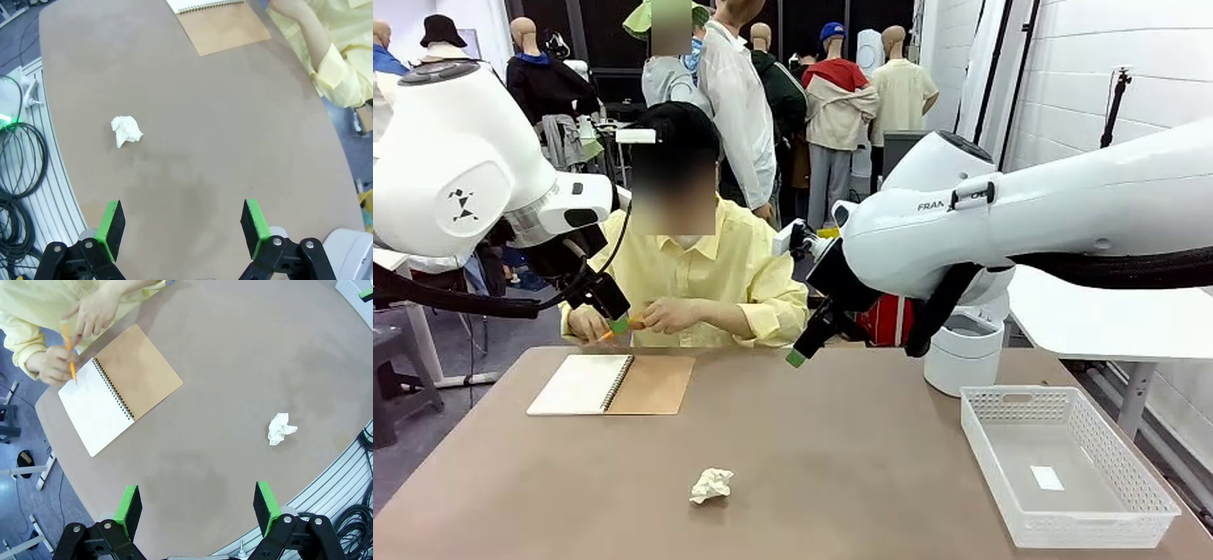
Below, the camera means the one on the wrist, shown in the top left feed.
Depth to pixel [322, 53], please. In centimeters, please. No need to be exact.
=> Roughly 37 cm.
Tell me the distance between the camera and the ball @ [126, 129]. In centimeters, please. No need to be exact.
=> 36 cm from the camera.
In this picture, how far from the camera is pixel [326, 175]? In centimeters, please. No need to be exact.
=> Looks like 41 cm.
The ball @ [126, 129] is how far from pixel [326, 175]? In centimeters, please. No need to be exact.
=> About 44 cm, straight-line.
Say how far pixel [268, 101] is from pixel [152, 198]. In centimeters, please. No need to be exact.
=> Looks like 31 cm.
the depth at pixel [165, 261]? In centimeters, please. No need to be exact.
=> That's 36 cm.
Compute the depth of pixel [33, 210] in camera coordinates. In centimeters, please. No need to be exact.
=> Approximately 47 cm.
